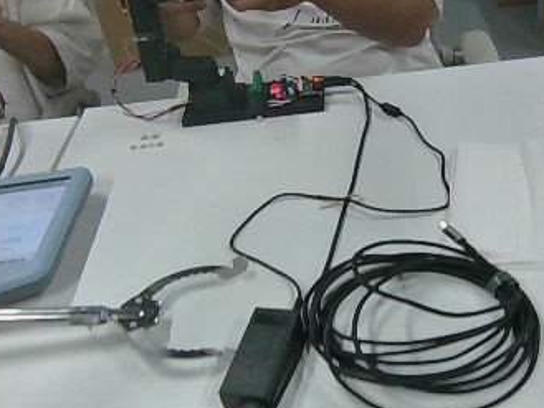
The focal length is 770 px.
[INFO] depth to pixel <473, 99> (cm): 101.0
[INFO] depth reading for pixel <409, 99> (cm): 103.9
[INFO] which nearer pixel <250, 33> vs pixel <300, 263>: pixel <300, 263>
[INFO] camera depth of pixel <414, 261> (cm): 75.3
[INFO] depth at pixel <333, 322> (cm): 71.4
